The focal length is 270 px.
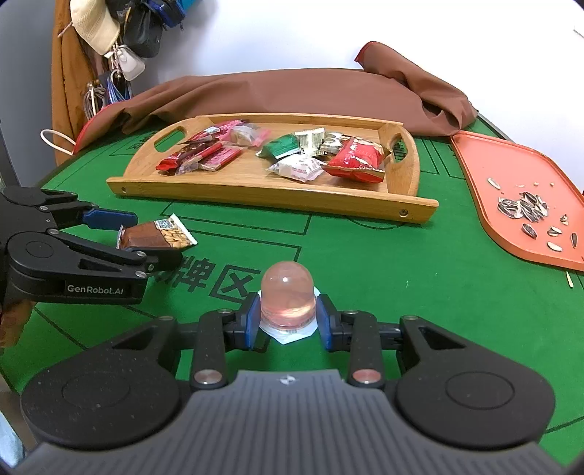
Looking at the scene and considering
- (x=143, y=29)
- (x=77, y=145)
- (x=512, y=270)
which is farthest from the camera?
(x=143, y=29)

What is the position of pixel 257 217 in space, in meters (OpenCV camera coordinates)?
(-0.030, -0.015, 0.258)

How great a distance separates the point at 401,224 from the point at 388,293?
8.6 centimetres

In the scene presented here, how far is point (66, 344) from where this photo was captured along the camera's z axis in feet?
0.477

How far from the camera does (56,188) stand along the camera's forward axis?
1.207 ft

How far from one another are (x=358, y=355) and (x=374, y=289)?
0.413 ft

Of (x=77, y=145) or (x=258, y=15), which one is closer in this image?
(x=77, y=145)

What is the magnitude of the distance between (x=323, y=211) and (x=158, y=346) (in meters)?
0.205

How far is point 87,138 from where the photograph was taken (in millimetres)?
472

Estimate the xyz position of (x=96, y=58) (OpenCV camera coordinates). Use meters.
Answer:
(-0.745, -0.674, 0.688)

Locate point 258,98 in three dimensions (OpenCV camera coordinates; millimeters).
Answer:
(-57, -251, 465)

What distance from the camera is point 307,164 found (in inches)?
10.80

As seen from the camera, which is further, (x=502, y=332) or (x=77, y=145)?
(x=77, y=145)

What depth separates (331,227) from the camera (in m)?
0.241

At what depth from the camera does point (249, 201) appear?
26.4 cm

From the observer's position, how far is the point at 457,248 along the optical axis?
21.2 cm

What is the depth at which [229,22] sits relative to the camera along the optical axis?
0.796 meters

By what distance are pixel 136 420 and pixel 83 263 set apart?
11.5 cm

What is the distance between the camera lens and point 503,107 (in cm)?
69.7

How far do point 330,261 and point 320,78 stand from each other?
44.2 centimetres

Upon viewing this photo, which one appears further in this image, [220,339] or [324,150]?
[324,150]

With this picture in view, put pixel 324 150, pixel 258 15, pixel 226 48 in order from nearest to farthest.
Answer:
1. pixel 324 150
2. pixel 258 15
3. pixel 226 48

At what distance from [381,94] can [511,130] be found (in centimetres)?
74.5
